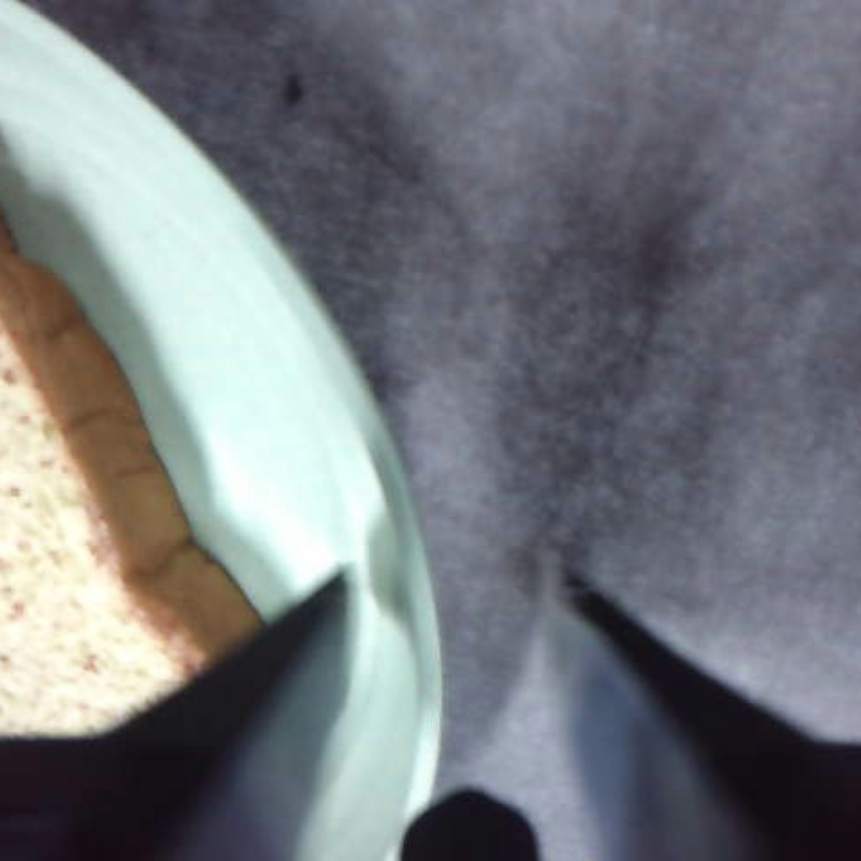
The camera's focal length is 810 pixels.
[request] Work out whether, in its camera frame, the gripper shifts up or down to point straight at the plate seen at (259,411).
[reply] up
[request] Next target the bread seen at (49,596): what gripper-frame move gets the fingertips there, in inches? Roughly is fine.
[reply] left 3, down 0, forward 0
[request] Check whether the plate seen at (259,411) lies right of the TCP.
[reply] no
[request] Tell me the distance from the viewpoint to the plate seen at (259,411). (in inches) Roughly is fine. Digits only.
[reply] 5
